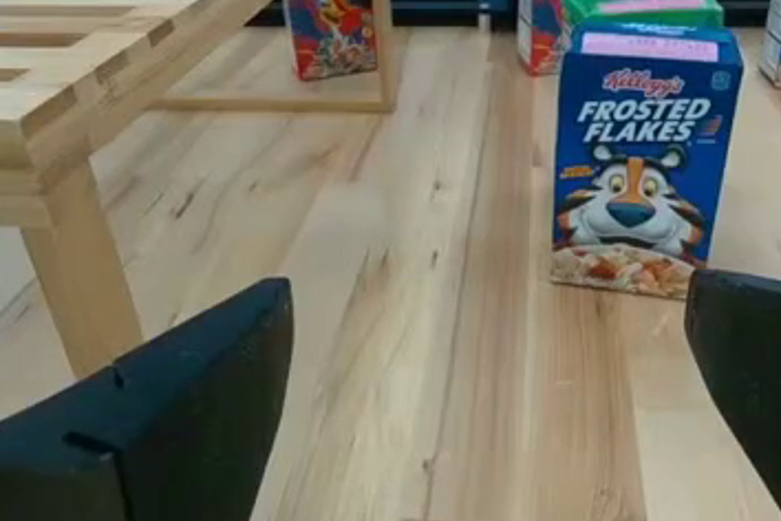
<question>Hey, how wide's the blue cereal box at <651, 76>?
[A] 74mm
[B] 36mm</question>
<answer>A</answer>
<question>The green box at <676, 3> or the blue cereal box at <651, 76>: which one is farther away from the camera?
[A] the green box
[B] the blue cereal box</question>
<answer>A</answer>
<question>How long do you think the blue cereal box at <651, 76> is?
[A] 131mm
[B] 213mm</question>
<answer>A</answer>
